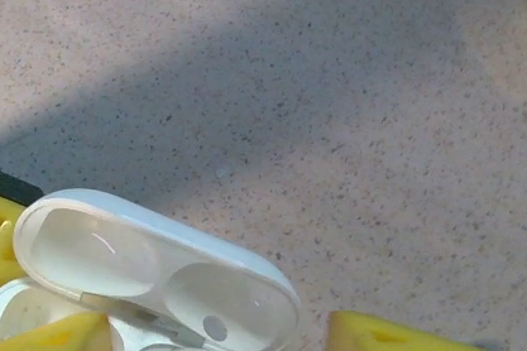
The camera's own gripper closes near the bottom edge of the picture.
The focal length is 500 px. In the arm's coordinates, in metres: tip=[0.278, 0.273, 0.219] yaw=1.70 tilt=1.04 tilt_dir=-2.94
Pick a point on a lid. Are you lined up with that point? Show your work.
Lid: at (85, 243)
Spot straight below the gripper: (222, 344)
Offset right in the image ≈ -0.025 m
Offset up in the image ≈ 0.016 m
Image right, in the arm's axes = (cos(yaw), sin(yaw)) = (cos(1.70), sin(1.70)) = (-0.129, 0.992)
Image up, in the arm's axes = (-sin(yaw), cos(yaw)) = (-0.992, -0.129)
Move = offset right · image right + offset up · image up = -0.025 · (-0.129, 0.992) + 0.016 · (-0.992, -0.129) = (-0.013, -0.027) m
Goal = tip + move = (0.278, 0.273) + (-0.013, -0.027) = (0.265, 0.246) m
Length of the move = √((-0.013)² + (-0.027)²) = 0.030 m
Lined up (within 0.02 m)? 0.030 ≥ 0.02, so no
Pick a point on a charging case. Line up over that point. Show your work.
Charging case: at (172, 284)
Spot straight below the gripper: (222, 344)
Offset right in the image ≈ -0.009 m
Offset up in the image ≈ 0.010 m
Image right, in the arm's axes = (cos(yaw), sin(yaw)) = (cos(1.70), sin(1.70)) = (-0.129, 0.992)
Image up, in the arm's axes = (-sin(yaw), cos(yaw)) = (-0.992, -0.129)
Move = offset right · image right + offset up · image up = -0.009 · (-0.129, 0.992) + 0.010 · (-0.992, -0.129) = (-0.009, -0.010) m
Goal = tip + move = (0.278, 0.273) + (-0.009, -0.010) = (0.269, 0.263) m
Length of the move = √((-0.009)² + (-0.010)²) = 0.013 m
Lined up already (within 0.02 m)? 0.013 < 0.02, so yes
